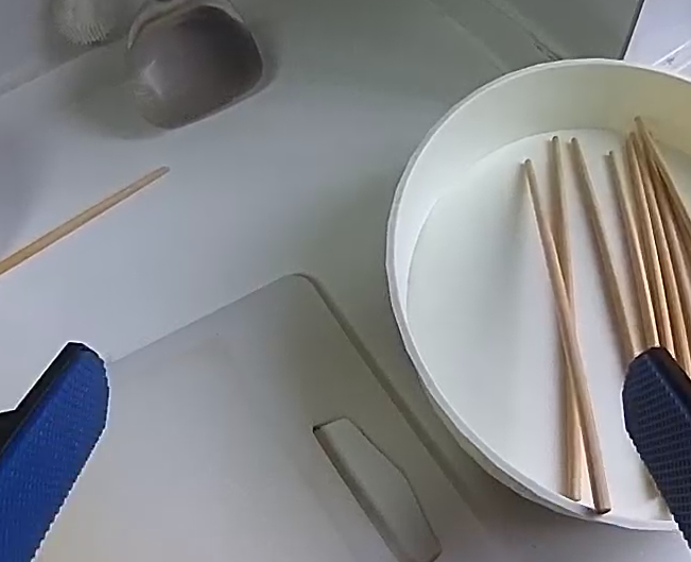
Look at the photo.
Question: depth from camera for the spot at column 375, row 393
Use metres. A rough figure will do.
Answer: About 0.36 m

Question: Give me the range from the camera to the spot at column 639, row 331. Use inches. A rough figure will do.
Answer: About 14 in

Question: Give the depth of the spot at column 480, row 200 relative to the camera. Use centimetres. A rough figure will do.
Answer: About 40 cm

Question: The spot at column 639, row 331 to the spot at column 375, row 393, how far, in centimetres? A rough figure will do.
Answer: About 16 cm

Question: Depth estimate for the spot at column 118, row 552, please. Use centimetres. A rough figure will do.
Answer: About 32 cm

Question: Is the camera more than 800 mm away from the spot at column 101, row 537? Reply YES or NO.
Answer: NO

